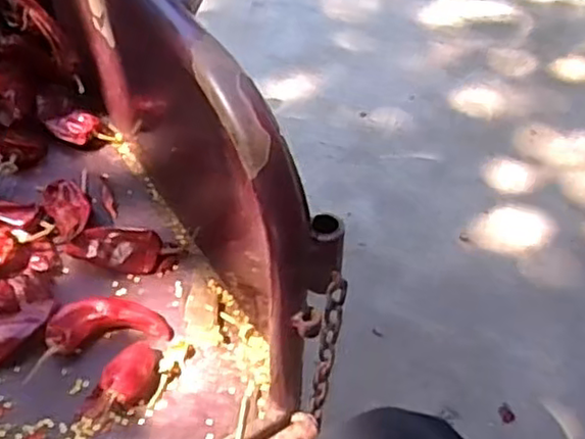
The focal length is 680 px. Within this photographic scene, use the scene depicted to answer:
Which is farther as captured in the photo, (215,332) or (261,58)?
(261,58)

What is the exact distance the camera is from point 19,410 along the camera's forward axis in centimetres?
43.3

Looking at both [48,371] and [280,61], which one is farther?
[280,61]

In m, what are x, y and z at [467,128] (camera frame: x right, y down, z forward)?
(0.311, -0.163, 1.214)

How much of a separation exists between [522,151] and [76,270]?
88.7cm

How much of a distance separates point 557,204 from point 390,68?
1.362ft

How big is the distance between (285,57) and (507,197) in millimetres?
514

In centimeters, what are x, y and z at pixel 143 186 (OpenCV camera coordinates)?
(-11.9, -2.7, 55.1)

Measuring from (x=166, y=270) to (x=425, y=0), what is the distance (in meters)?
1.122

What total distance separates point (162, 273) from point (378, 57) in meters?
0.945

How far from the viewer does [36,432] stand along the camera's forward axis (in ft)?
1.383

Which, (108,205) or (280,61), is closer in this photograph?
(108,205)

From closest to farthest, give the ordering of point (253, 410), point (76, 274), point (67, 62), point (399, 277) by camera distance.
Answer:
point (253, 410)
point (76, 274)
point (67, 62)
point (399, 277)

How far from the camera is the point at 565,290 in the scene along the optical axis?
1.005 metres

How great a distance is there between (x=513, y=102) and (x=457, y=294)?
0.462m

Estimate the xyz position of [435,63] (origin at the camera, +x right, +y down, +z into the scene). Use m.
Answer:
(0.277, -0.301, 1.319)

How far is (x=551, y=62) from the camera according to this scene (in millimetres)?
1333

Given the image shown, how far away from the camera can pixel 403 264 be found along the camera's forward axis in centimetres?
105.9

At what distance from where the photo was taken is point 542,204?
1.104 meters

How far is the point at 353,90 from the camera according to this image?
1.273m

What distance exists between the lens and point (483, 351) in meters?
0.933

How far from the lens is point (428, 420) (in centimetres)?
42.7

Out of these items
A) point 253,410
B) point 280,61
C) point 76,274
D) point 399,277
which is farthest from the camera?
point 280,61
